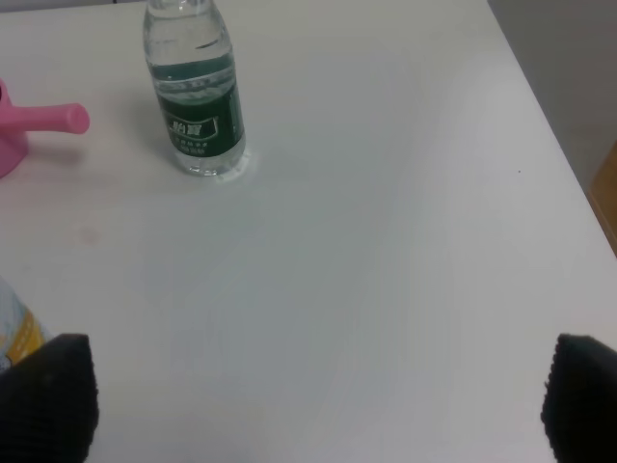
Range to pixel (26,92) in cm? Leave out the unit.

55.3

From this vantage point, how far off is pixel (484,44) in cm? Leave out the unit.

58.2

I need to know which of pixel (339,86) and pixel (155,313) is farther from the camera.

pixel (339,86)

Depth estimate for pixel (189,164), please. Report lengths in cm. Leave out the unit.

47.8

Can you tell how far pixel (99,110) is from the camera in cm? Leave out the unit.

53.4

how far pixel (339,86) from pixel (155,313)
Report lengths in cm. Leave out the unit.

27.9

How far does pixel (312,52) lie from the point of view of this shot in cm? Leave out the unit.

58.1

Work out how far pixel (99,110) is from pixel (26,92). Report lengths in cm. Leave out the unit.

8.0

